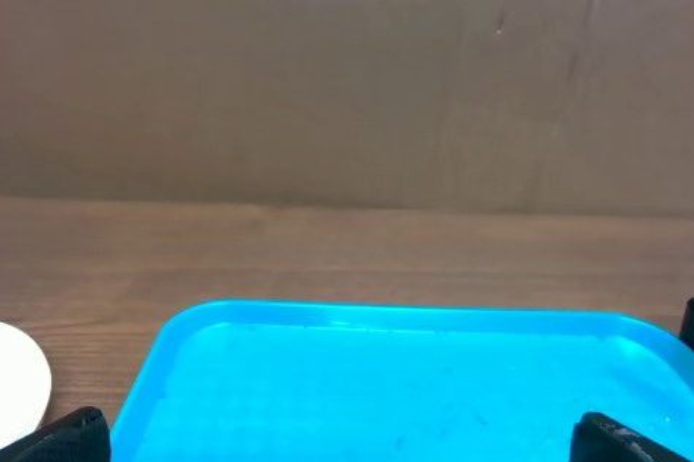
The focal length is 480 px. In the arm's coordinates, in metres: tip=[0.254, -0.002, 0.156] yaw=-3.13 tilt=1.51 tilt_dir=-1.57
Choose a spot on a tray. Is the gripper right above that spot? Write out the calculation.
Tray: pixel (320, 415)
Going straight down, the gripper lands: below the picture
Error right in the picture ≈ -0.002 m
Error up in the picture ≈ 0.153 m
Picture right, in the arm's axes = (cos(yaw), sin(yaw)) = (cos(-3.13), sin(-3.13)) = (-1.000, -0.012)
Picture up, in the arm's axes = (-sin(yaw), cos(yaw)) = (0.012, -1.000)
Move = error right × picture right + error up × picture up = -0.002 × (-1.000, -0.012) + 0.153 × (0.012, -1.000) = (0.004, -0.153) m
Goal = tip + move = (0.254, -0.002) + (0.004, -0.153) = (0.258, -0.155) m
Length of the move = √(0.004² + (-0.153)²) = 0.153 m
Lined up (within 0.02 m)? 0.153 ≥ 0.02, so no
